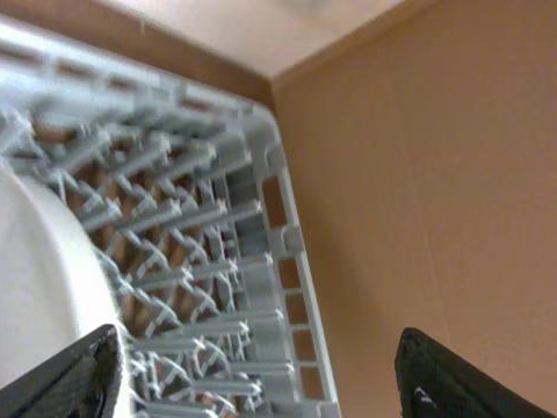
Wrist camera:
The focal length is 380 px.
**What's the depth of the spot at x=339, y=160 in this frame? Report lengths in m.**
0.554 m

**which of the spot at x=137, y=202 and the spot at x=183, y=49 does the camera see from farther away**
the spot at x=183, y=49

**The spot at x=197, y=246 closer than the spot at x=382, y=166?**
yes

**What's the 3D distance the spot at x=339, y=160 to the spot at x=396, y=130? Report lengths in m.**
0.087 m

**Is it more than 0.4 m from the camera to the spot at x=380, y=24?**
yes

**Estimate the distance that separates the spot at x=137, y=202 and the spot at x=197, y=246. Report lengths in m.**
0.084 m

**What distance is the spot at x=396, y=130 from the camera at? Report lengths in m.**
0.512 m

